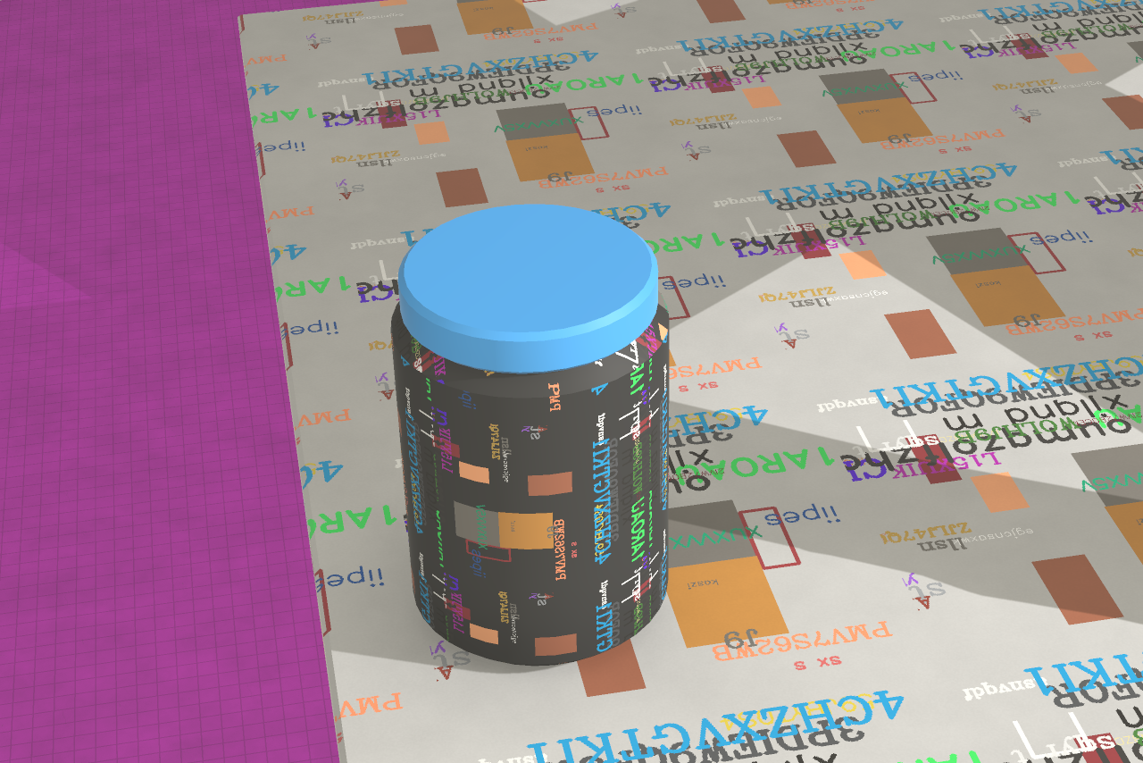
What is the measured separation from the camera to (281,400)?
2426mm

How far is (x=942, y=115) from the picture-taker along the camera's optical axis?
1.013 m

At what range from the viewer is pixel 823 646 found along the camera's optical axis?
0.694 meters

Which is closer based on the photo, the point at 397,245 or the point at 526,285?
the point at 526,285

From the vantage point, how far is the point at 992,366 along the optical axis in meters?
0.830

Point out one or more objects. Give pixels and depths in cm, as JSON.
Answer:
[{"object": "jar", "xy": [534, 431], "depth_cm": 62.7}]

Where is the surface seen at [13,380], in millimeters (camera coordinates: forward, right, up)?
(2474, -671, 2)

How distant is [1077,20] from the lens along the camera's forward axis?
3.610 feet

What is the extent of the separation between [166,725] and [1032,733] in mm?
1441

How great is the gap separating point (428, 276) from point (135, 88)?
259.1 centimetres

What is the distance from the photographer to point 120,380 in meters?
2.469

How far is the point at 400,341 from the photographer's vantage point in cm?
64.5

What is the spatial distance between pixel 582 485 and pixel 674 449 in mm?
150

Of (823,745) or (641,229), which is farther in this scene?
(641,229)

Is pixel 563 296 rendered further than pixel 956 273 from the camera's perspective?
No

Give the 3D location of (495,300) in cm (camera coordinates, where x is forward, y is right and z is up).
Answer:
(62.9, -2.3, 2.5)

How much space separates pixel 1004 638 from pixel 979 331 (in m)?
0.192

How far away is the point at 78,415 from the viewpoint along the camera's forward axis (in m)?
2.411
